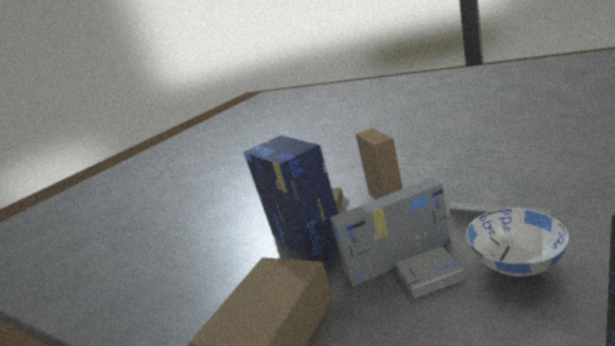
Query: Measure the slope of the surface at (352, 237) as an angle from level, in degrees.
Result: ~90°
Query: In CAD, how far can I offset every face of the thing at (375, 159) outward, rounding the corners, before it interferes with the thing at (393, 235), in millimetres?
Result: ~95 mm
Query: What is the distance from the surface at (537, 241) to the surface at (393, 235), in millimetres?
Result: ~151 mm
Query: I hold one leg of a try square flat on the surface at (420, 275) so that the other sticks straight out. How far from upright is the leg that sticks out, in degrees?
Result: ~0°
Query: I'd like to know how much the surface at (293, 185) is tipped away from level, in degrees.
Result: ~90°
